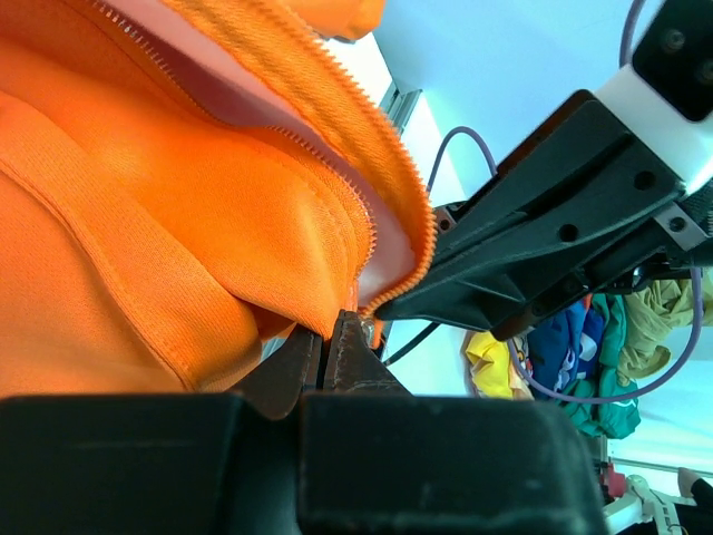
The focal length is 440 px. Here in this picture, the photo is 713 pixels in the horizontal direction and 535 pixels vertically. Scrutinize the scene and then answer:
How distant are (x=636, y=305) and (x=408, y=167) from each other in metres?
0.665

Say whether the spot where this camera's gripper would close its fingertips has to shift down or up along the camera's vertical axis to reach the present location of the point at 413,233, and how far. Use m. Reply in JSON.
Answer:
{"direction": "up", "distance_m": 0.030}

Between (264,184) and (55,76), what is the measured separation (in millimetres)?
71

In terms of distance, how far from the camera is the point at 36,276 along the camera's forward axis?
11.7 centimetres

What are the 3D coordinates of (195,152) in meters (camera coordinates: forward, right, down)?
(0.136, -0.048, -0.037)

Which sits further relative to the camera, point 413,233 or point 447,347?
point 447,347

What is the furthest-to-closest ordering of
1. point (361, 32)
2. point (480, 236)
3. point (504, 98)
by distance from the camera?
point (504, 98), point (361, 32), point (480, 236)

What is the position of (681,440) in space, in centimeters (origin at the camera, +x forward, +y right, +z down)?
(221.1, 170.3, 86.4)

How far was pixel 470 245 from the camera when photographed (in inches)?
6.85

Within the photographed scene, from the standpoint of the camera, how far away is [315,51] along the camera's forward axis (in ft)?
0.362

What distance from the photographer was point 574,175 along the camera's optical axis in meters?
0.174

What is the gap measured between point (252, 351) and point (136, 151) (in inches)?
2.76

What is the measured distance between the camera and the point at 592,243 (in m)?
0.180

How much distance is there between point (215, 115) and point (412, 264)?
0.084 meters

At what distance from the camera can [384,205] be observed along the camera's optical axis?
0.143 meters

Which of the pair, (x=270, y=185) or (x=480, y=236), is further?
(x=480, y=236)

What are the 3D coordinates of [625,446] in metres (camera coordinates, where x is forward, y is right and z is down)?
(2.444, 1.569, 0.987)

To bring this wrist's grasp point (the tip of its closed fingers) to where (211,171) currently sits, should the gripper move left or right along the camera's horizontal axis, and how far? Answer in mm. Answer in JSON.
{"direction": "left", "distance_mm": 37}

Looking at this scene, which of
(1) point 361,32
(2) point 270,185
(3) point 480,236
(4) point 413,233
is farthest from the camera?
(1) point 361,32

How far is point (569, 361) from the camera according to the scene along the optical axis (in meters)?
0.691

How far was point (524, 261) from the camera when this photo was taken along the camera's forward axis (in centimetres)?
19.5

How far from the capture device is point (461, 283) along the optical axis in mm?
183

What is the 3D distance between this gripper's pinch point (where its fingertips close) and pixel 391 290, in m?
0.026

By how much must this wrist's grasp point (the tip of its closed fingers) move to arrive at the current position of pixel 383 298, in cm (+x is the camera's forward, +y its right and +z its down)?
(1.2, 1.9, -0.7)

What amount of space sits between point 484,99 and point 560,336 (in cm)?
37.1
